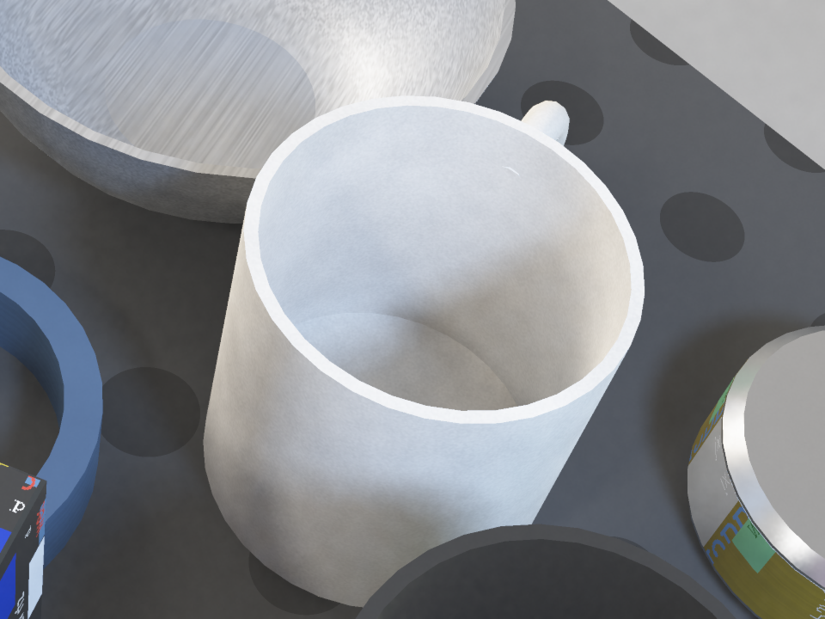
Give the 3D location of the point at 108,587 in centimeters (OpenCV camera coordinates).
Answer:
(-7.1, 6.5, 37.8)

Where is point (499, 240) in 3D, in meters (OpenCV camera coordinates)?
(0.022, -0.017, 0.399)

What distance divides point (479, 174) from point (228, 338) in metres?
0.074

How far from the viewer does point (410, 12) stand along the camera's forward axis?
47.7 centimetres

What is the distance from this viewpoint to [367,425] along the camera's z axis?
12.86 inches

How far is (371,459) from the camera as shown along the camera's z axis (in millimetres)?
335

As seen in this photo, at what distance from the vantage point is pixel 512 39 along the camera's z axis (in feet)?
1.688

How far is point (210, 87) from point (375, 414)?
17.9cm

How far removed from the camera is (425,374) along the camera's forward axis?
0.427 metres

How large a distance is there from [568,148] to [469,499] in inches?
6.80

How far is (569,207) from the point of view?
1.231ft

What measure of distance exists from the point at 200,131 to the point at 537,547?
21.2cm

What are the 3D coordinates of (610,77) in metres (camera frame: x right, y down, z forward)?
(0.063, -0.074, 0.513)

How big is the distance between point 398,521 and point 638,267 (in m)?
0.077

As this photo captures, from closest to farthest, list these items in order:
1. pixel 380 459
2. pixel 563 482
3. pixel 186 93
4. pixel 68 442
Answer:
1. pixel 380 459
2. pixel 68 442
3. pixel 563 482
4. pixel 186 93

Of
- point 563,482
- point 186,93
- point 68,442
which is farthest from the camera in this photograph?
point 186,93

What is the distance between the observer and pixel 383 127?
372 mm

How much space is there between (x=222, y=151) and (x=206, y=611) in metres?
0.140

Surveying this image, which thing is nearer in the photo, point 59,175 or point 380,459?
point 380,459

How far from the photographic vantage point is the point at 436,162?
1.263ft

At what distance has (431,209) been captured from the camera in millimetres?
399

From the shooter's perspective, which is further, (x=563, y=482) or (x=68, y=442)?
(x=563, y=482)
